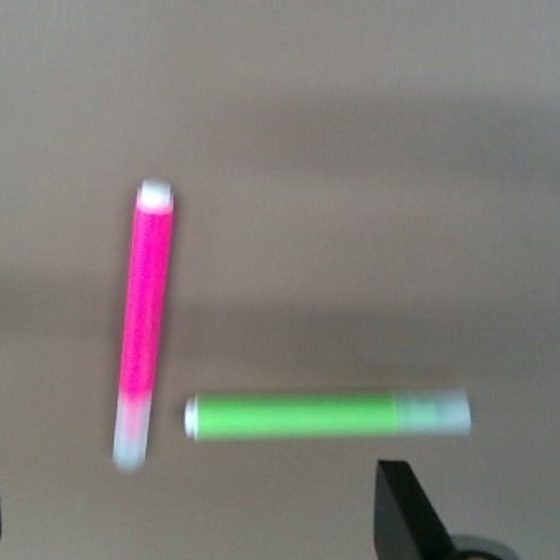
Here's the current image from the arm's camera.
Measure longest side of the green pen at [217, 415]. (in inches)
5.3in
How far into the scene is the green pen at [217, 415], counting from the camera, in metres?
0.299m
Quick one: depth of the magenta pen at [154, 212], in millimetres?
263mm
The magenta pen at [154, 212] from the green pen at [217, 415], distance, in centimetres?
10.3cm
